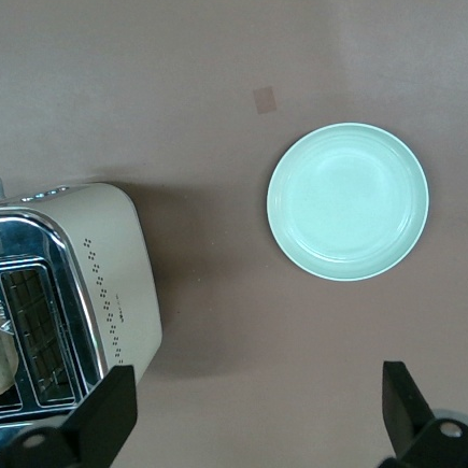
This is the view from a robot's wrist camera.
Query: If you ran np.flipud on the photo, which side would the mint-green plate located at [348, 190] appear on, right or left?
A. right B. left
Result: A
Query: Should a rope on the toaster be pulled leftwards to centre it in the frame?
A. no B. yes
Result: A
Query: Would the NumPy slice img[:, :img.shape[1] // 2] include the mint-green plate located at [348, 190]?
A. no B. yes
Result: A
